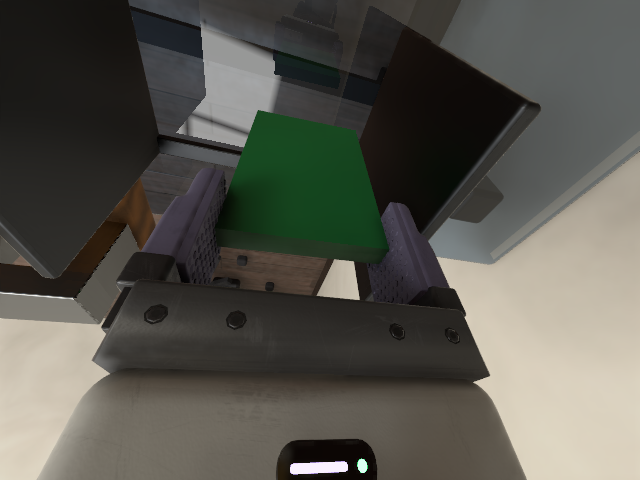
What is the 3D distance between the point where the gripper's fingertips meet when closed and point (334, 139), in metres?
0.09

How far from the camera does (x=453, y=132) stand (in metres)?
0.13

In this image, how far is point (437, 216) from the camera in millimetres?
133

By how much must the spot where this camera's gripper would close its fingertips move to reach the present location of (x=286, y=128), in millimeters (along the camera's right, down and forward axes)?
(-17, -69, 49)

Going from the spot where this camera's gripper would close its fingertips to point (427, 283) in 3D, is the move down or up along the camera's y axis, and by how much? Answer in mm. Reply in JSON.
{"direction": "down", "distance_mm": 30}

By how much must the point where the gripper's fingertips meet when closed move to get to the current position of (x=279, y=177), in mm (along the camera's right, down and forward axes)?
(-15, -22, 6)

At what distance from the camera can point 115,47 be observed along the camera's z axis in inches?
7.33

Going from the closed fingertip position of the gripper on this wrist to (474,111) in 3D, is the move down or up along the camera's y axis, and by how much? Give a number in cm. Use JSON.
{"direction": "up", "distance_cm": 4.8}

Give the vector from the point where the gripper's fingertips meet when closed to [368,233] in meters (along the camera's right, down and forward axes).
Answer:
(0.032, 0.010, -0.009)

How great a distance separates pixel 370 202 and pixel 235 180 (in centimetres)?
7.5

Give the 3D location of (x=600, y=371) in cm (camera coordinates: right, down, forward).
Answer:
(36.7, 17.2, 31.9)

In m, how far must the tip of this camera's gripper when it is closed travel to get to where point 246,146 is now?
0.06

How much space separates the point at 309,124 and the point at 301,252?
123 millimetres

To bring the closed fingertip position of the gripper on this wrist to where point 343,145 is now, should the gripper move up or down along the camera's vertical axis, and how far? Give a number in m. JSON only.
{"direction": "up", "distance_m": 0.057}

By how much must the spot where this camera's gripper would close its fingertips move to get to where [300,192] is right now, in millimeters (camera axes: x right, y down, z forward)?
(-3, -12, 1)

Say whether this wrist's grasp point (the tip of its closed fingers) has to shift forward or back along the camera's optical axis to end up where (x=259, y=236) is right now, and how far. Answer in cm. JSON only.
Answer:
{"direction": "back", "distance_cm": 2.3}

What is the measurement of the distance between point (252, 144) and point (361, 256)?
0.326 feet

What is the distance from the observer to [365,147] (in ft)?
0.85

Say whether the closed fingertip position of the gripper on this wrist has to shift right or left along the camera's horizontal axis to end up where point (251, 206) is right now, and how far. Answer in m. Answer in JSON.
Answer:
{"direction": "left", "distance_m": 0.025}

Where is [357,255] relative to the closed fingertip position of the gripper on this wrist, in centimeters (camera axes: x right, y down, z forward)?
(2.6, 2.1, -1.1)
